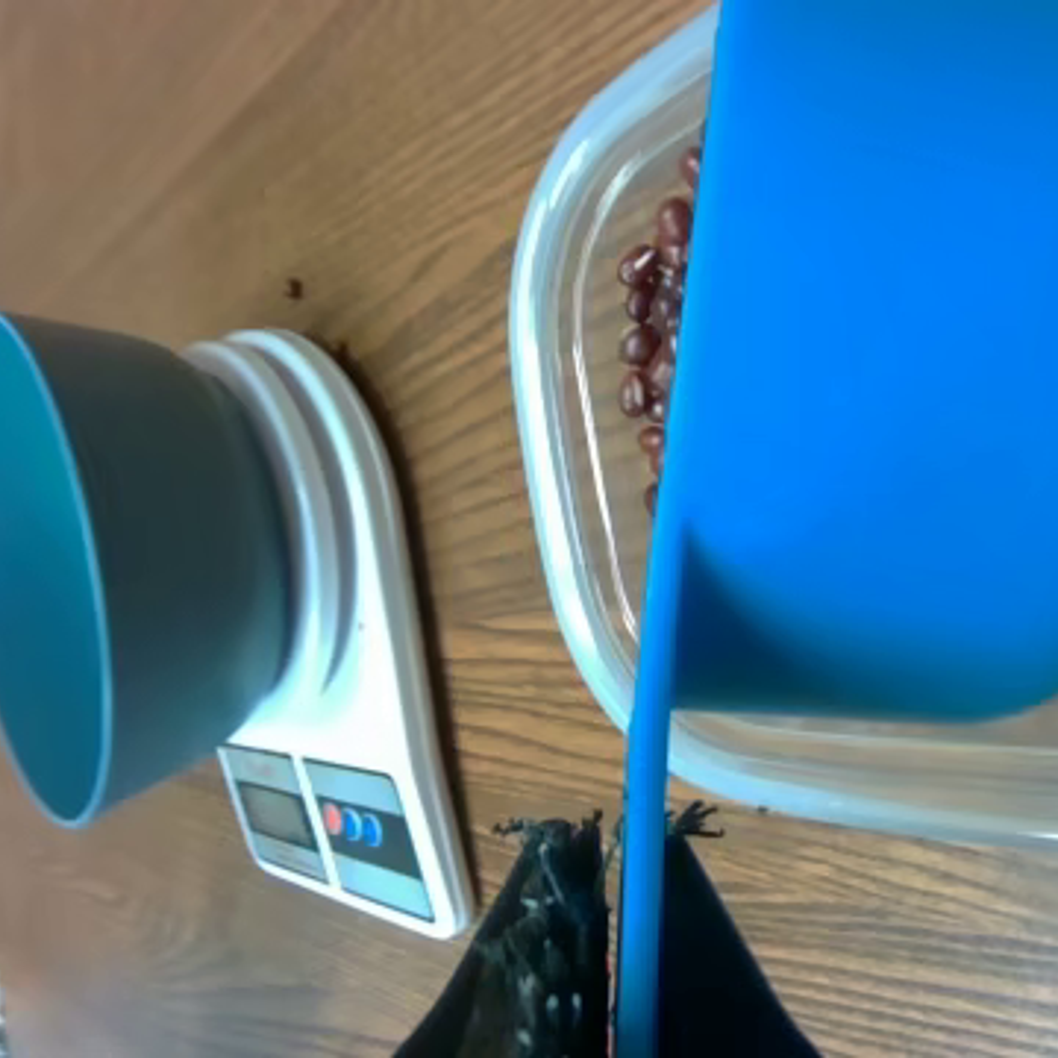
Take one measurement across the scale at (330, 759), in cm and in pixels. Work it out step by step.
Actual span ≈ 21.8 cm
Opposite edges: (253, 329), (361, 910)
Apparent span = √((361 - 253)² + (910 - 329)²) = 591 px
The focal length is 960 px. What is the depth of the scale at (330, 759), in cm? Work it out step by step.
Depth = focal length × actual span / apparent span = 960 × 21.8 / 591 = 35.4 cm
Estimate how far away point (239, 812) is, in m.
0.416
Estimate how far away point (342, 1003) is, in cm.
41.2
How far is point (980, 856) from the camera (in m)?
0.199
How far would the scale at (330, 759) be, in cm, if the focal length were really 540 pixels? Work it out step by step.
Depth = focal length × actual span / apparent span = 540 × 21.8 / 591 = 19.9 cm
